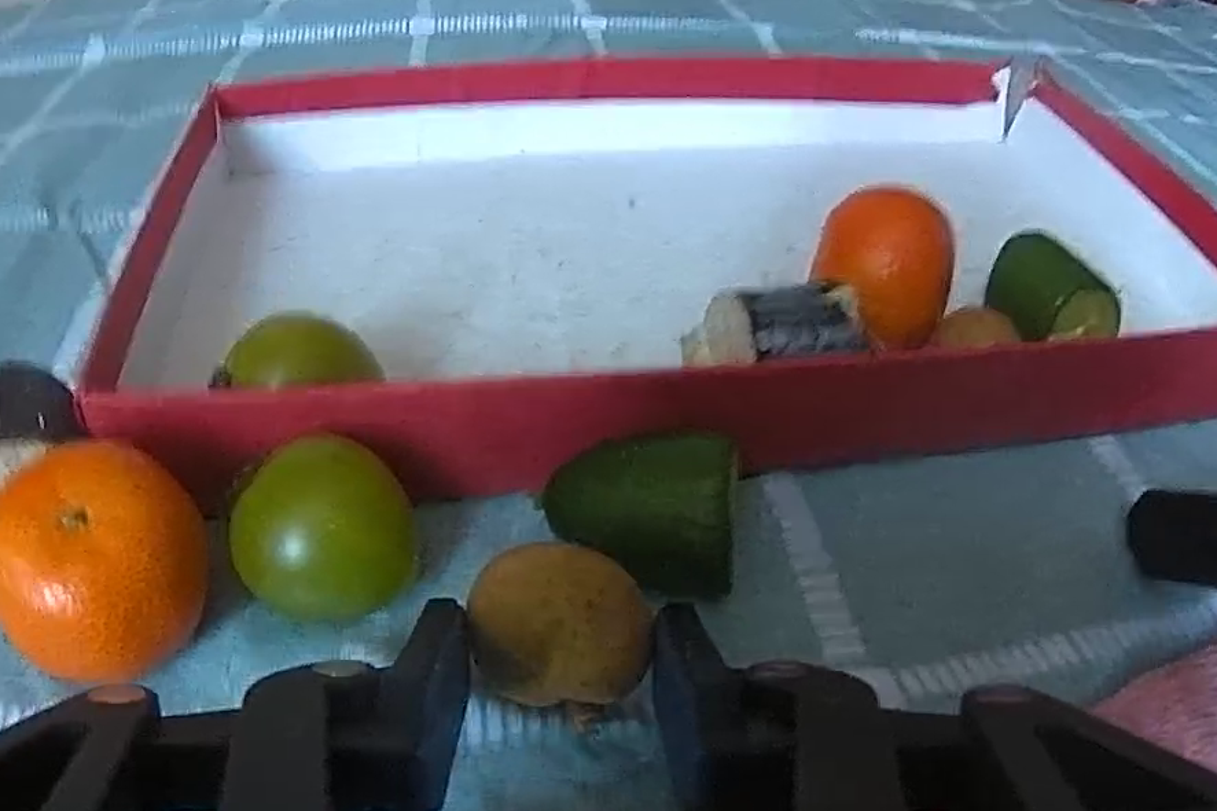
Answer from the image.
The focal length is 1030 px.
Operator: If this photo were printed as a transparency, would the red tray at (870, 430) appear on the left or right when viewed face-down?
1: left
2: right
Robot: 1
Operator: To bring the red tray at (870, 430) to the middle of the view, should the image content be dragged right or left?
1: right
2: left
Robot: 2
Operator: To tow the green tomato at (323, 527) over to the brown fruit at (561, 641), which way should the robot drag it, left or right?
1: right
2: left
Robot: 1
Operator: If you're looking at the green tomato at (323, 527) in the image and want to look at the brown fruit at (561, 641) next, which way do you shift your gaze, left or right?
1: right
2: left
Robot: 1
